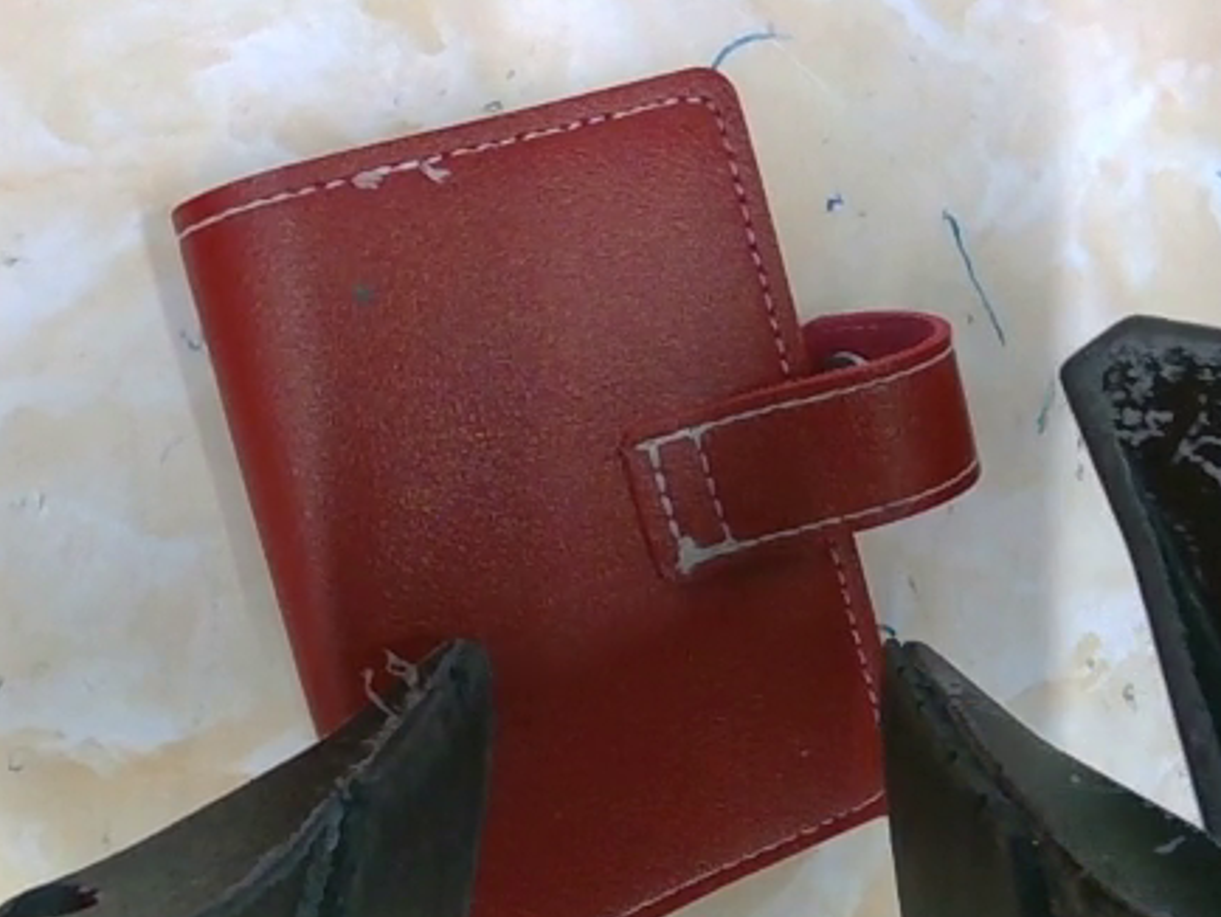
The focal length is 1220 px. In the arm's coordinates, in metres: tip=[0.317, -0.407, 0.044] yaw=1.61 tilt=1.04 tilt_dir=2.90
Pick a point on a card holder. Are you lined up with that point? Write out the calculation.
Card holder: pixel (507, 406)
Going straight down, the gripper lands at: (655, 671)
Offset right in the image ≈ -0.021 m
Offset up in the image ≈ 0.032 m
Image right, in the arm's axes = (cos(yaw), sin(yaw)) = (cos(1.61), sin(1.61)) = (-0.039, 0.999)
Image up, in the arm's axes = (-sin(yaw), cos(yaw)) = (-0.999, -0.039)
Move = offset right * image right + offset up * image up = -0.021 * (-0.039, 0.999) + 0.032 * (-0.999, -0.039) = (-0.031, -0.022) m
Goal = tip + move = (0.317, -0.407) + (-0.031, -0.022) = (0.286, -0.429) m
Distance to move = sqrt((-0.031)^2 + (-0.022)^2) = 0.038 m
Lined up (within 0.02 m)? 0.038 >= 0.02, so no
